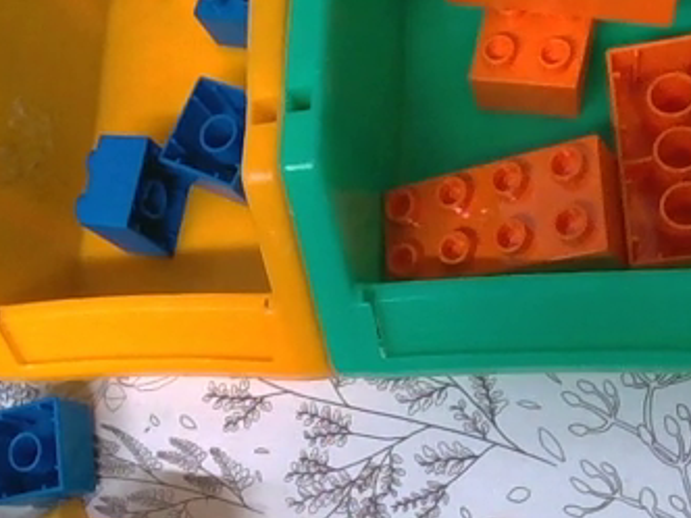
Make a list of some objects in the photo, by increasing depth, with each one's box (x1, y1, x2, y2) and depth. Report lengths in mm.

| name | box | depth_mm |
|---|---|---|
| orange toy brick | [385, 135, 624, 281] | 210 |
| orange toy brick | [470, 10, 593, 119] | 236 |
| blue toy brick | [77, 135, 189, 258] | 259 |
| blue toy brick | [162, 77, 248, 204] | 266 |

